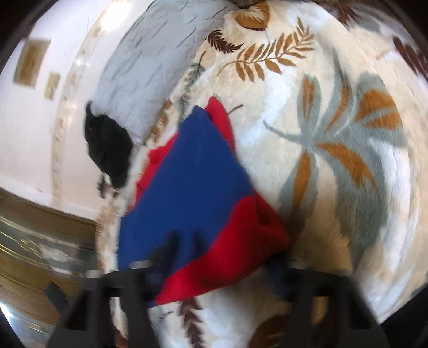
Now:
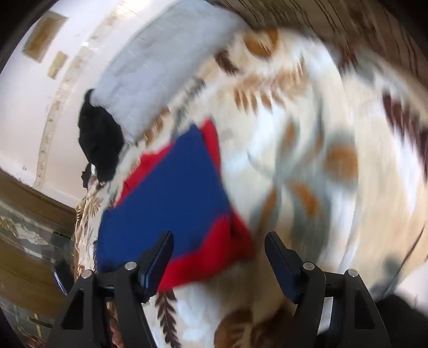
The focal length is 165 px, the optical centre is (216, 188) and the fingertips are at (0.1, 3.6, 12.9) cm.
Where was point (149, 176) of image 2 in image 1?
[160, 172]
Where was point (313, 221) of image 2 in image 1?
[363, 187]
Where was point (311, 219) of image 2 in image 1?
[360, 185]
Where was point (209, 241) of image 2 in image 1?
[231, 231]
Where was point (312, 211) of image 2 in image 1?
[359, 174]
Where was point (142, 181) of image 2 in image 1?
[154, 180]
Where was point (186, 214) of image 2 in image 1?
[201, 205]
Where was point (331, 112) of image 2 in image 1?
[349, 60]
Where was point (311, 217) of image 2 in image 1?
[360, 183]
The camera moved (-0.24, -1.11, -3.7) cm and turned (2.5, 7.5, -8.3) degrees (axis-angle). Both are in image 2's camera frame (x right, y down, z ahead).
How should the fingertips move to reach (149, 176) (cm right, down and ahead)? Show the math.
In image 1: (160, 172)
Lens distortion: too large to triangulate
Estimated depth ≈ 31.6 cm
Right of the camera ≈ -13.7 cm
Down from the camera ≈ -2.4 cm
Offset = (right, down, depth) - fingertips = (-13.7, -2.4, 31.6) - (0.1, 3.6, 12.9) = (-13.8, -6.0, 18.7) cm
Between the fingers? no
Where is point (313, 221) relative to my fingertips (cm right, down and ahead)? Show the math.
In image 1: (363, 187)
Lens distortion: too large to triangulate
Estimated depth ≈ 11.8 cm
Right of the camera ≈ 8.0 cm
Down from the camera ≈ 2.7 cm
Offset = (right, down, depth) - fingertips = (8.0, 2.7, 11.8) - (0.1, 3.6, 12.9) = (7.9, -0.9, -1.1) cm
Between the fingers? no
